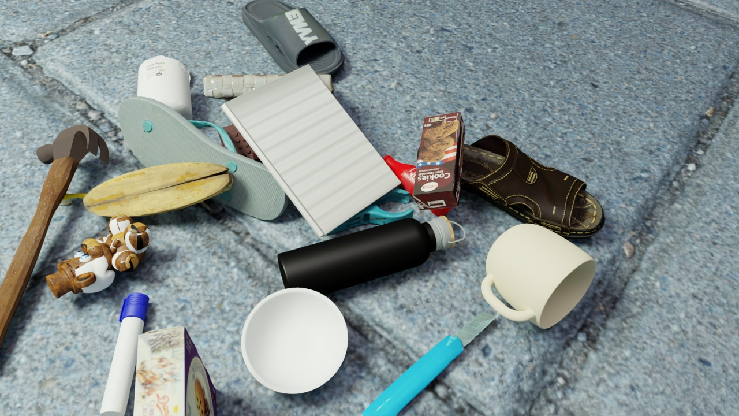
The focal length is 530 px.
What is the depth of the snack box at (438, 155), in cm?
69.8
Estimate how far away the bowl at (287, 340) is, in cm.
57.0
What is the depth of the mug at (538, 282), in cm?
61.0
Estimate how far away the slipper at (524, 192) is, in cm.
72.0
